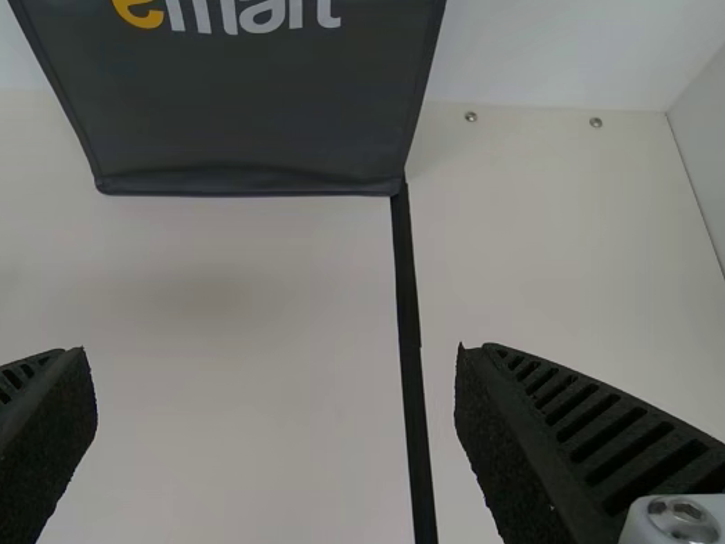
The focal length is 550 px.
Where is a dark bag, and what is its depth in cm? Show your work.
Location: (194, 94)
Edges: (57, 94), (422, 94)
Span in the image = 422 − 57 = 365 px
Actual span ≈ 28.9 cm
Depth = focal length × actual span ÷ span in the image = 550 × 28.9 ÷ 365 = 43.5 cm
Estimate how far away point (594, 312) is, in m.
0.493
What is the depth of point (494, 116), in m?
0.591
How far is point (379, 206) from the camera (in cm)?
53.3
